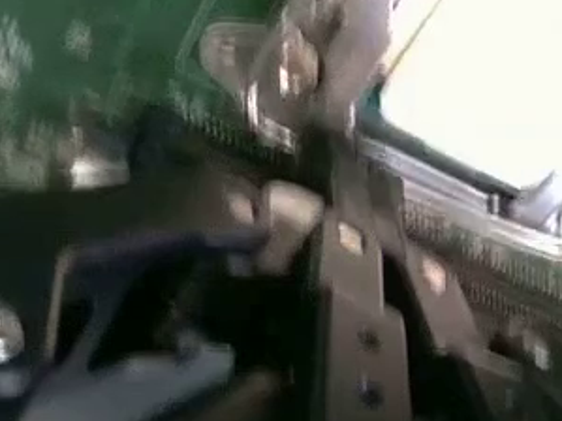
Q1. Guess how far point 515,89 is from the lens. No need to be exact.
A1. Roughly 14 cm

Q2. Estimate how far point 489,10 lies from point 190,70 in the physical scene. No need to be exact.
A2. Roughly 6 cm

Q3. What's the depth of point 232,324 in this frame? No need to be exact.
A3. Roughly 11 cm

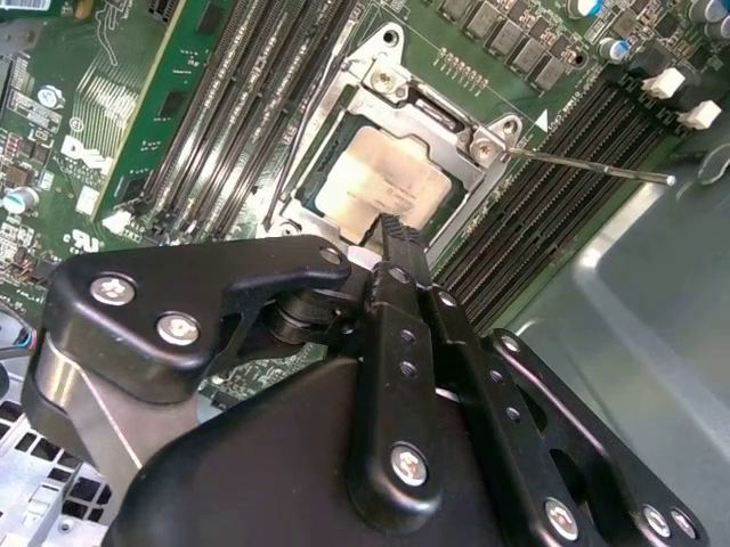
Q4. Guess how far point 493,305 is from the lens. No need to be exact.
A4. Roughly 21 cm

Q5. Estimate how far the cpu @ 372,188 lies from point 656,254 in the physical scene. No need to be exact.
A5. Roughly 11 cm

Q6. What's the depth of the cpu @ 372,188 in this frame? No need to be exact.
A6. Roughly 18 cm

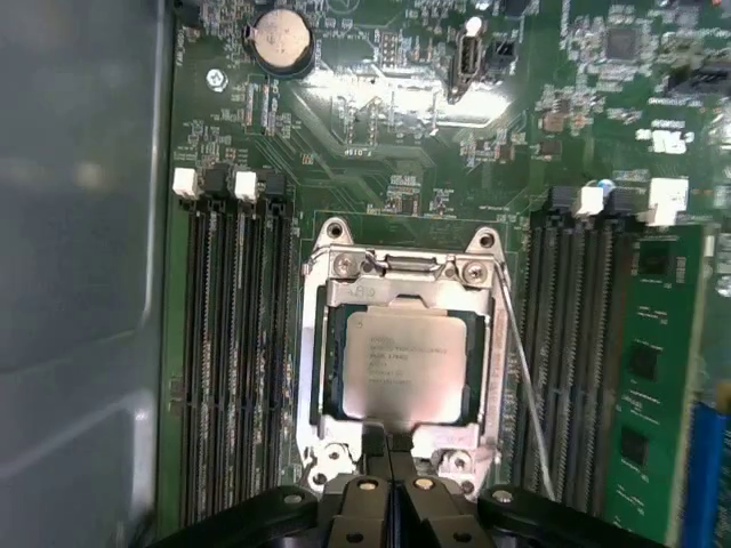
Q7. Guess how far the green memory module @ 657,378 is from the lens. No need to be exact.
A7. Roughly 15 cm

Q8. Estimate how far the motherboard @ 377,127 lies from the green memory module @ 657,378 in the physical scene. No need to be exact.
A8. Roughly 13 cm

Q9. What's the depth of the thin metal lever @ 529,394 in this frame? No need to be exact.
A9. Roughly 17 cm

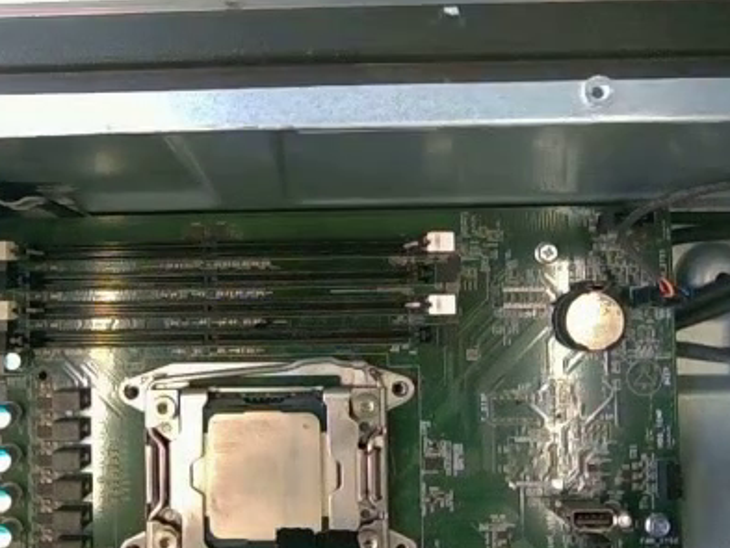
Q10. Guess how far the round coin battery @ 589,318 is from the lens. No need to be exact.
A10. Roughly 26 cm

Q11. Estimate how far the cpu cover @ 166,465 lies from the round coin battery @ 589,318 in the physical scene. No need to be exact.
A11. Roughly 15 cm

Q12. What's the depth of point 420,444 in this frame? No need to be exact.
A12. Roughly 26 cm

